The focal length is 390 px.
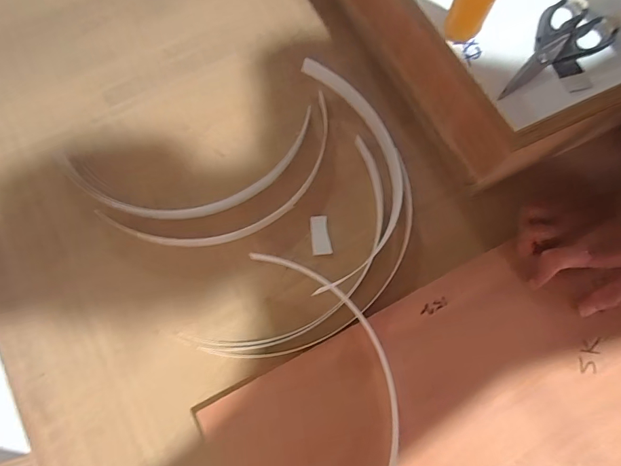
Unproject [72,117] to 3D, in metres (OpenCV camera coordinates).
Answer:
(-0.316, -0.153, 0.531)

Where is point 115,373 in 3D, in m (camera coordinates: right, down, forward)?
(-0.206, 0.149, 0.422)

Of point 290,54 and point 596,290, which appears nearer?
point 596,290

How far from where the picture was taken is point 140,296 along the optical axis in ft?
1.476

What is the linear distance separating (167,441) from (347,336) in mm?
209

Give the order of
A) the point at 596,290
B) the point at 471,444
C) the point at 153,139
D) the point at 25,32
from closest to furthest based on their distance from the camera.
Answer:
the point at 471,444 → the point at 596,290 → the point at 153,139 → the point at 25,32

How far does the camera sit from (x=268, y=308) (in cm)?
44.8

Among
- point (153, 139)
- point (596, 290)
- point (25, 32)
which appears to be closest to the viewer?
point (596, 290)

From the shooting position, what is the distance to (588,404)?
15.79 inches

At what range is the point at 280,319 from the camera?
442 mm

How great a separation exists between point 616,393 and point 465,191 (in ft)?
0.878

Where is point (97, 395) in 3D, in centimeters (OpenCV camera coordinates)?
(-22.1, 16.9, 41.4)

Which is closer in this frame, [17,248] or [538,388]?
[538,388]

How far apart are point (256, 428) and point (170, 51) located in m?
0.505

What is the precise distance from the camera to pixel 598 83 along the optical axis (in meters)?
0.537

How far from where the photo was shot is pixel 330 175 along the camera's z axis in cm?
50.1

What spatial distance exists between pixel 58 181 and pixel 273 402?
0.369 m

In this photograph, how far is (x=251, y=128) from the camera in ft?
1.728

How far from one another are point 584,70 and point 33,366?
79.1cm

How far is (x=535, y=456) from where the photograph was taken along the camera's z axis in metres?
0.386

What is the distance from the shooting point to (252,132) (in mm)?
525

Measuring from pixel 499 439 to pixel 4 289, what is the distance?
55.2cm

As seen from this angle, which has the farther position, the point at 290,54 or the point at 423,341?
the point at 290,54
